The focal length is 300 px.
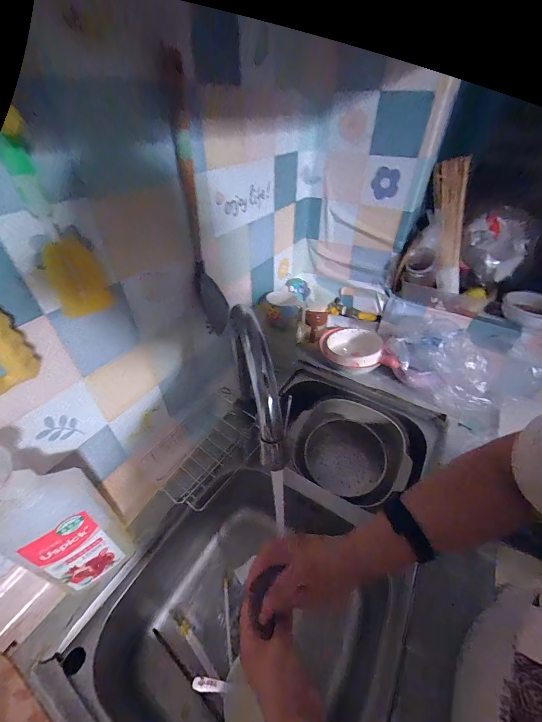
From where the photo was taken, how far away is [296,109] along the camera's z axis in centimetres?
67.1

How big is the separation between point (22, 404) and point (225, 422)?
0.294 meters

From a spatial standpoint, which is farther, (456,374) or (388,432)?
(388,432)

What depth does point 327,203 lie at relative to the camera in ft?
2.444

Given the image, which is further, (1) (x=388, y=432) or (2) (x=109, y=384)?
(1) (x=388, y=432)

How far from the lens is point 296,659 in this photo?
0.333 meters

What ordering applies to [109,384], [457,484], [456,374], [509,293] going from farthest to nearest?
[509,293] → [456,374] → [109,384] → [457,484]

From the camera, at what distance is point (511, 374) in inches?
27.25

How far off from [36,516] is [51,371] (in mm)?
164

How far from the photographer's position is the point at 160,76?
360mm

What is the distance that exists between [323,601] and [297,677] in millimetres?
74

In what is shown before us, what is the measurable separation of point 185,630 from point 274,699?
1.181ft

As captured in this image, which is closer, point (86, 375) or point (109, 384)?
point (86, 375)

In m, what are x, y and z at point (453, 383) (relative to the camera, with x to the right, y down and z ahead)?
(0.412, 0.052, 0.669)

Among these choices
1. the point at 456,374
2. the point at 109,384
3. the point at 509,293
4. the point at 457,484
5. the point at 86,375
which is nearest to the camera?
the point at 457,484

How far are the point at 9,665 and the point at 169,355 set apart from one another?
456 mm

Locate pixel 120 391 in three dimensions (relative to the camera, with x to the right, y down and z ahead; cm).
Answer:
(-24.0, 4.9, 47.0)

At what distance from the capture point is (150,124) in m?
0.379

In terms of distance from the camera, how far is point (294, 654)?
336 millimetres

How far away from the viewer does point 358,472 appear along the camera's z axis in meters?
0.758

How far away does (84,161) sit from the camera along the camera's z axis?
318mm

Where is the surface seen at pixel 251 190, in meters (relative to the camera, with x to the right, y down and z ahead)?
(-0.037, -0.335, 0.579)

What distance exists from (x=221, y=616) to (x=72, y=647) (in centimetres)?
25.0
